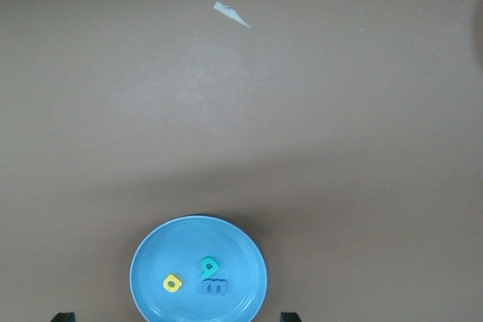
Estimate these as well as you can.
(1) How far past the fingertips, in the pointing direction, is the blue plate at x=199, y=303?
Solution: The blue plate is 34.3 cm ahead.
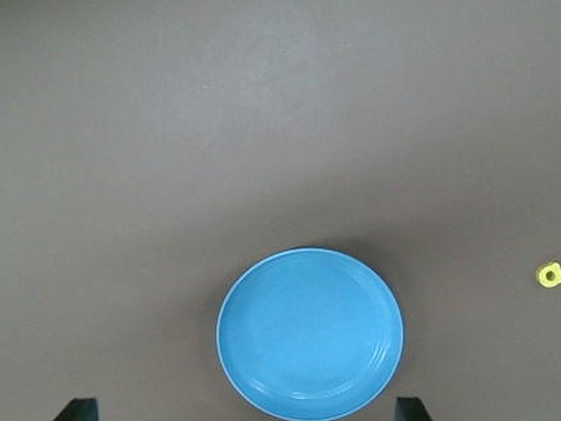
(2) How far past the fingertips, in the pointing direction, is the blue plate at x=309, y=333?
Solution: The blue plate is 37.6 cm ahead.
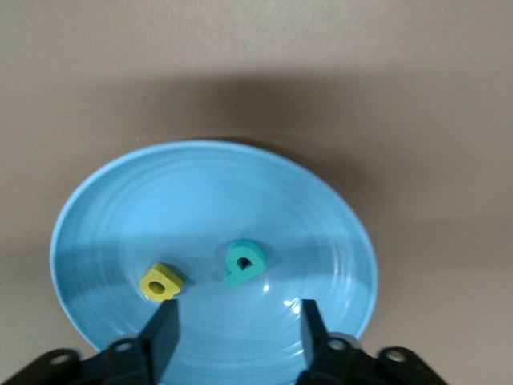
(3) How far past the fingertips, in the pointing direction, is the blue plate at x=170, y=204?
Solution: The blue plate is 2.5 cm ahead.
